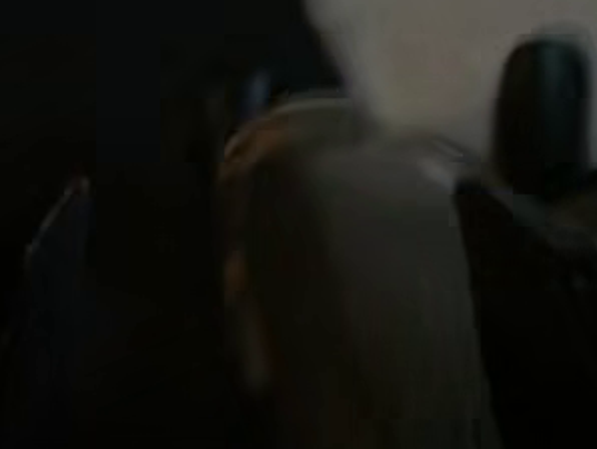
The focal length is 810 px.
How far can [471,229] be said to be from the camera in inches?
4.28

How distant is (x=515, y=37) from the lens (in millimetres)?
559

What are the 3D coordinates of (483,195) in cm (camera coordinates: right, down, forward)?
(2.4, -0.4, 10.6)

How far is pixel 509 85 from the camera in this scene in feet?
1.822

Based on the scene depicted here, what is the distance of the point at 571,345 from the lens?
3.34 inches

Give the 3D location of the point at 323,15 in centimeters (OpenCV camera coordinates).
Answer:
(1.7, -13.8, 52.3)

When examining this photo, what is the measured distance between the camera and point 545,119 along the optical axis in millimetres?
554

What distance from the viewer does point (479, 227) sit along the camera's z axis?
0.349ft

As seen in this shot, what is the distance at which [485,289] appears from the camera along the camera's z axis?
0.106 m

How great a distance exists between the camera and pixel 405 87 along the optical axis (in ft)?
1.789

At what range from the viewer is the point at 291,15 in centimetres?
51.8

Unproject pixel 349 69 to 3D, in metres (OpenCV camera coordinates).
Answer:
(0.034, -0.103, 0.532)
